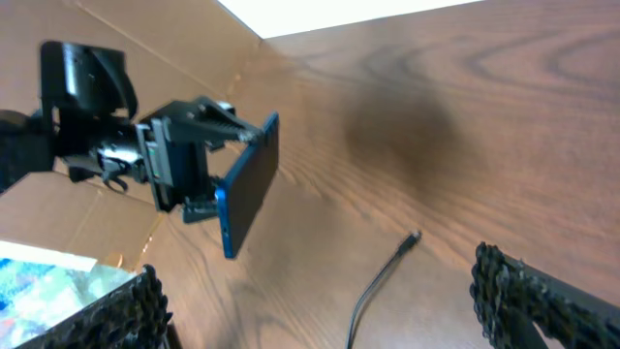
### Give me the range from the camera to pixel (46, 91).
around 10.8 in

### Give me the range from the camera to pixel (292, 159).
around 23.4 in

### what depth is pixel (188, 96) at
around 35.4 in

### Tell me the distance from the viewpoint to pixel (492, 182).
around 12.9 in

